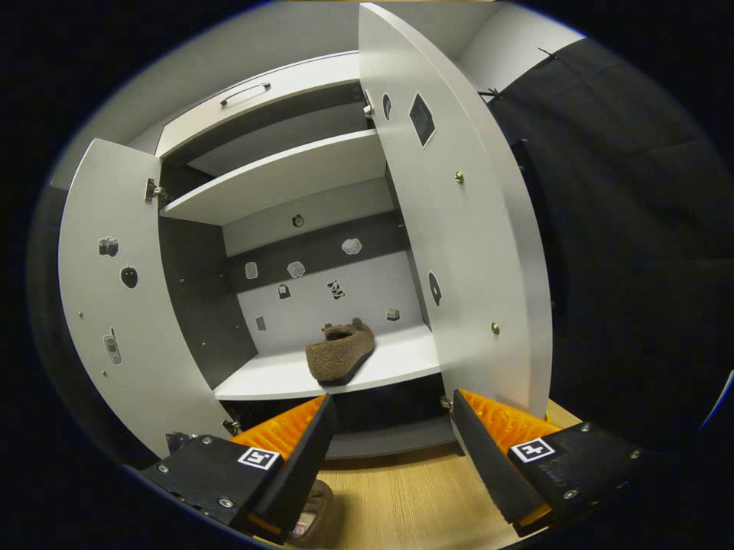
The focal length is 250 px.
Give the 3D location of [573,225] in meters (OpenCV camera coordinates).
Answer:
(0.804, -0.231, 0.686)

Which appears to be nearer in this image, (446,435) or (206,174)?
(446,435)

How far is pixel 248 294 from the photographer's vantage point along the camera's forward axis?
2.317 ft

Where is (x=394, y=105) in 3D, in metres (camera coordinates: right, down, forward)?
(0.026, -0.224, 0.216)

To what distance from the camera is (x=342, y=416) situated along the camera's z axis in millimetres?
566

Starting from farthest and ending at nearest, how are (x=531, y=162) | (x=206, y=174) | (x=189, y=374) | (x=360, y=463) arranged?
1. (x=531, y=162)
2. (x=206, y=174)
3. (x=360, y=463)
4. (x=189, y=374)

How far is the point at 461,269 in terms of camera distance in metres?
0.185

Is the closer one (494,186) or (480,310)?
(494,186)

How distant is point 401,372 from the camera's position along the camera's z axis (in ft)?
1.321

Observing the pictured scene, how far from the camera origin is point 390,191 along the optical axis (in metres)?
0.665

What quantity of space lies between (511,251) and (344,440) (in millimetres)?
597

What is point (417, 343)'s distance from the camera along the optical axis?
0.527 meters

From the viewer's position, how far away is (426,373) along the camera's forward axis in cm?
39.1

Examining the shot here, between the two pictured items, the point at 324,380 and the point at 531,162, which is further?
the point at 531,162

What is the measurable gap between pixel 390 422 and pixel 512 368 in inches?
20.27

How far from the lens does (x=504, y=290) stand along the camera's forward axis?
0.402 ft

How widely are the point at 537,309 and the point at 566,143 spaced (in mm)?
1045

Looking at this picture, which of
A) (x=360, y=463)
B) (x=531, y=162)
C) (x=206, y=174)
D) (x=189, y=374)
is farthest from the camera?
(x=531, y=162)

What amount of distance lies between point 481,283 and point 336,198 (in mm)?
625

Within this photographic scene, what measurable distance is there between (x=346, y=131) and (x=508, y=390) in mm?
804

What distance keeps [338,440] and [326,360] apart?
289 mm

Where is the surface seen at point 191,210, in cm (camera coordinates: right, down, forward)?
(-44.4, -18.5, 47.6)

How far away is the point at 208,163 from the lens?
0.552 meters
